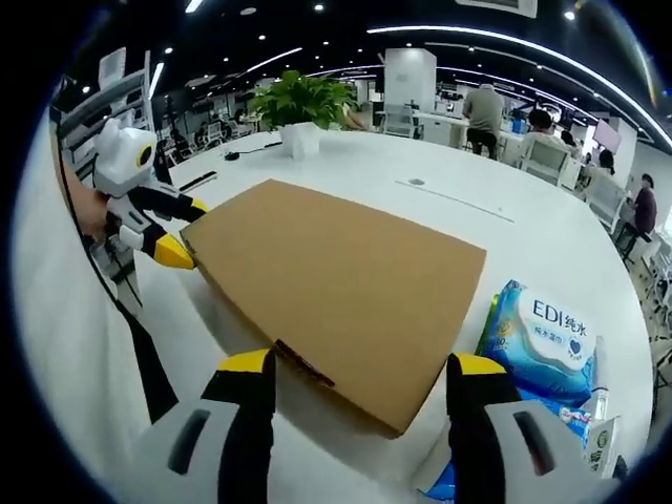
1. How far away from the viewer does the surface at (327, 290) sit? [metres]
It's roughly 0.128 metres from the lens.
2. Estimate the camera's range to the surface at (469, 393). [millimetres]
It's roughly 66 millimetres from the lens.
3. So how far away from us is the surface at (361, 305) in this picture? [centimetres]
It's about 11.9 centimetres away.
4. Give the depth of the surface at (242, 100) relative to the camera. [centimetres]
477.8 centimetres from the camera.
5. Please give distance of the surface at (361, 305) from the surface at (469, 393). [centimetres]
Roughly 7.3 centimetres in a straight line.
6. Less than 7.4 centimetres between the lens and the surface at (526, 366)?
No.
